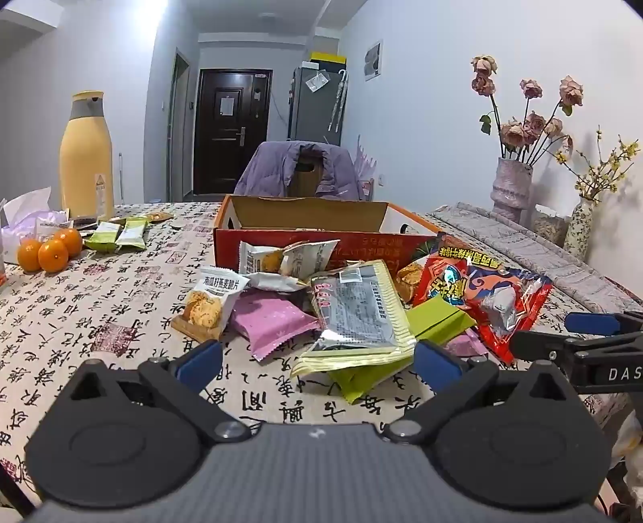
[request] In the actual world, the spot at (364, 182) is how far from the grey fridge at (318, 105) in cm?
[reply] 127.8 centimeters
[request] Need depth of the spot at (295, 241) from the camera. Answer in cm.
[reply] 35.9 centimeters
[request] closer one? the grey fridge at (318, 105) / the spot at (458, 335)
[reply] The spot at (458, 335)
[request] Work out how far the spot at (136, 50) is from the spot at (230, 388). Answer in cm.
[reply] 315.3 centimeters
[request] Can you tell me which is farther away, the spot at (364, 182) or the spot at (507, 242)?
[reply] The spot at (364, 182)
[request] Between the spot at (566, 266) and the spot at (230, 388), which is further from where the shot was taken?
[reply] The spot at (566, 266)
